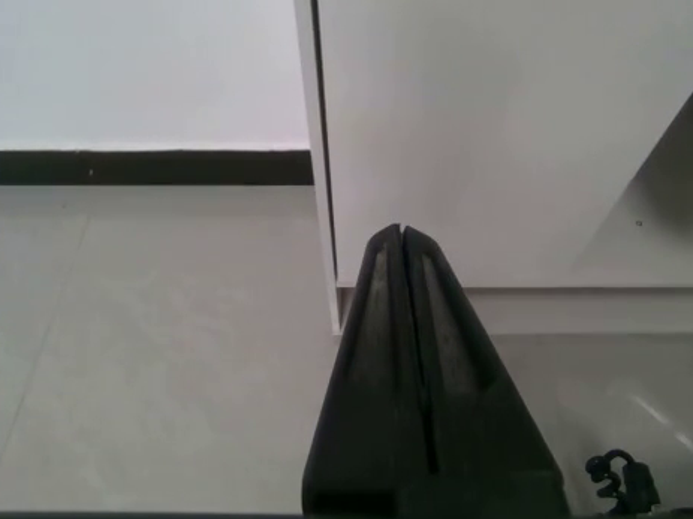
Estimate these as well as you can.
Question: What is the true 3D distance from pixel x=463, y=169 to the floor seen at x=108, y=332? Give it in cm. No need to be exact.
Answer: That's roughly 42 centimeters.

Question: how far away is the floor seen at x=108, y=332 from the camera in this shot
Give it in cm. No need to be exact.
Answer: Somewhere near 53 centimeters.

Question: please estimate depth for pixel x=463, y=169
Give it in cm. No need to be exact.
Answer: The depth is 31 centimeters.

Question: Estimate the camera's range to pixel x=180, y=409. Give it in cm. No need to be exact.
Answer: Pixel x=180, y=409 sits about 49 centimeters away.

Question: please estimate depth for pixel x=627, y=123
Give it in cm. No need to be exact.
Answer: That's 28 centimeters.

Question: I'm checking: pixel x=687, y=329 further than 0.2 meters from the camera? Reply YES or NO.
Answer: YES

